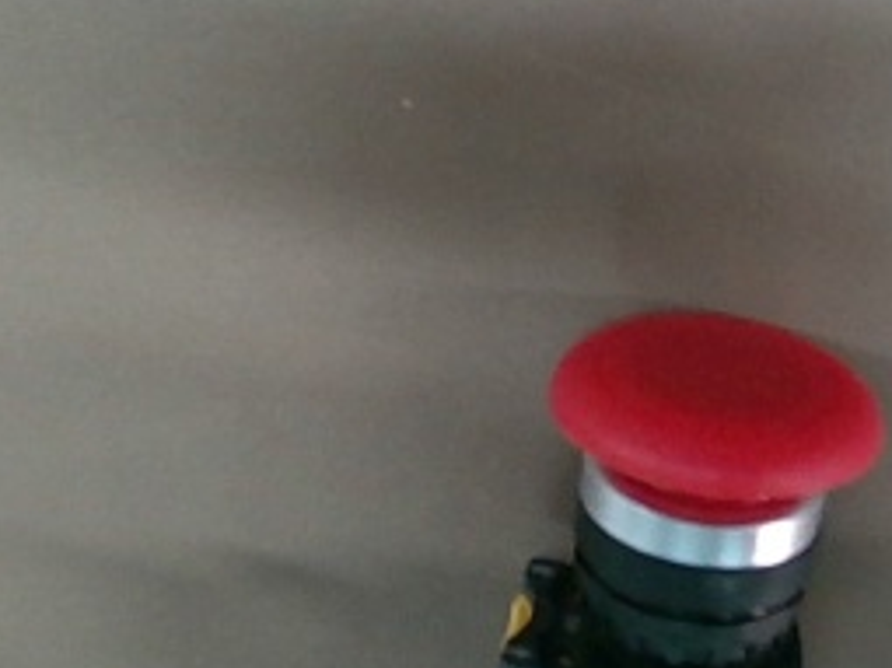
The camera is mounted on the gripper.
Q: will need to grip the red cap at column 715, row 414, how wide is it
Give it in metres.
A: I'd estimate 0.037 metres.
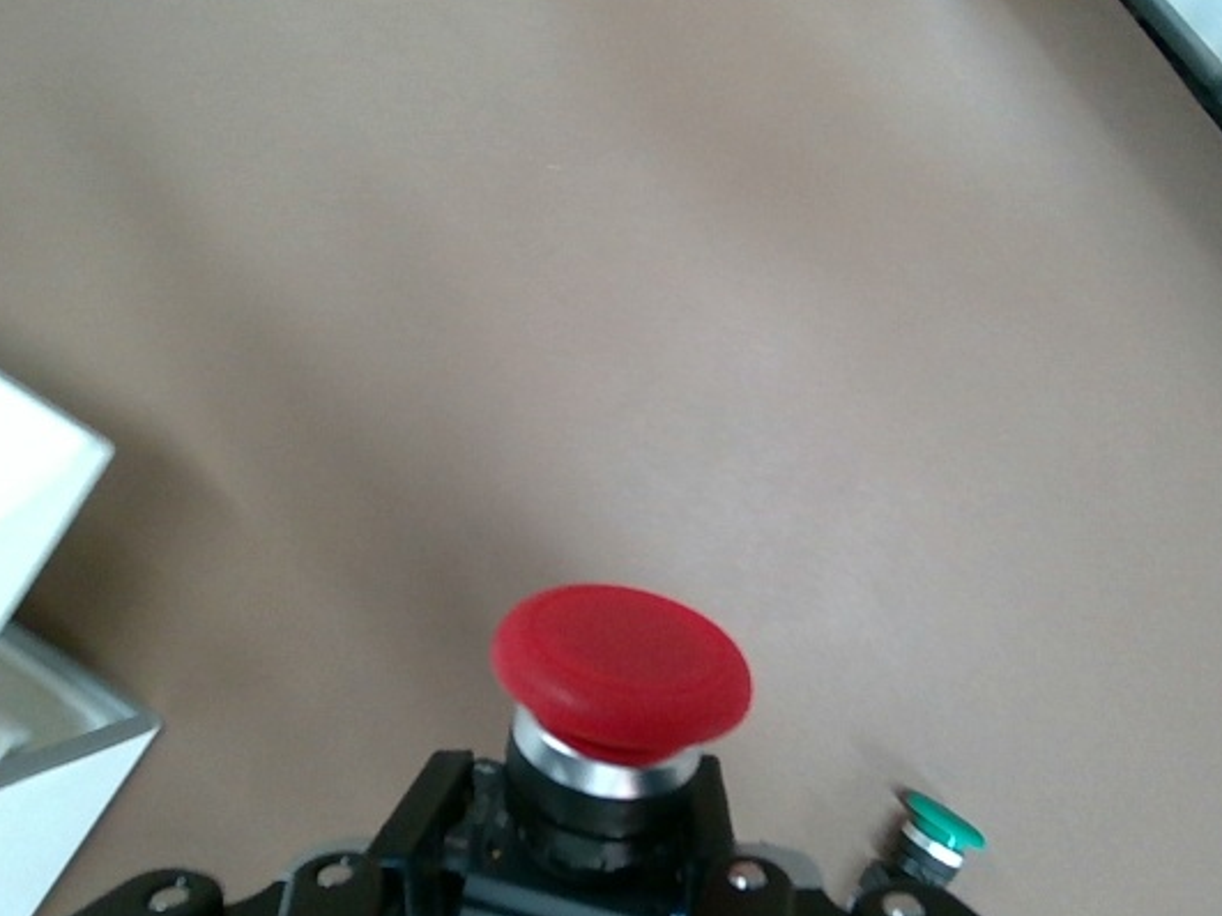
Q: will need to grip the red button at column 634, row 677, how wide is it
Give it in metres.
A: I'd estimate 0.036 metres.
